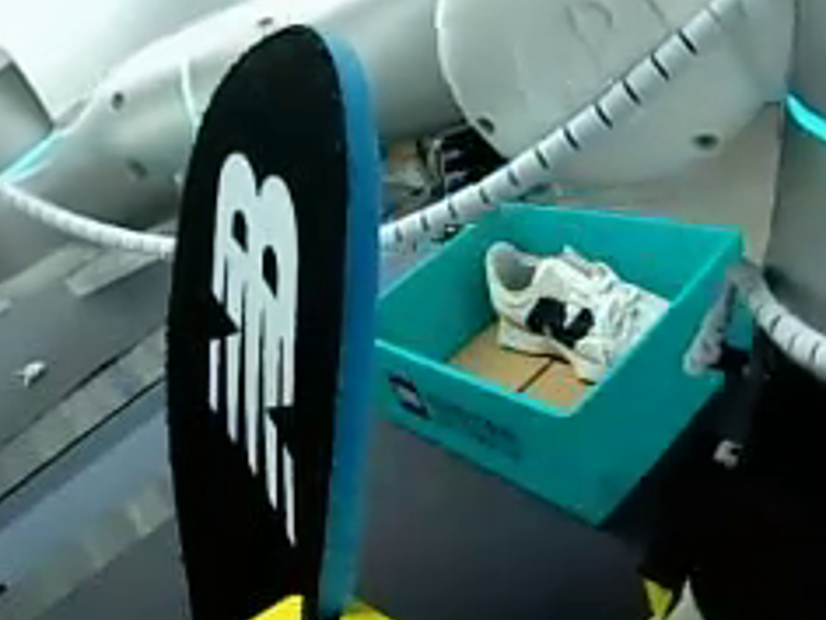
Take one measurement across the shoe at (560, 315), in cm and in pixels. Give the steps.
True size ~ 11.9 cm
Opposite edges: (545, 352), (585, 259)
Size in the image = sqrt((585 - 545)**2 + (352 - 259)**2) = 101 px
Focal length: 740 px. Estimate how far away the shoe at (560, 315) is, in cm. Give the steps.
Depth = focal length * true size / size in the image = 740 * 11.9 / 101 = 87.2 cm
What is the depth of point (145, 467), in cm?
122.0
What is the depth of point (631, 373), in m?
0.596
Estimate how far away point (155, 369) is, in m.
1.408
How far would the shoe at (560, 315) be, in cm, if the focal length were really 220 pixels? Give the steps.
Depth = focal length * true size / size in the image = 220 * 11.9 / 101 = 25.9 cm
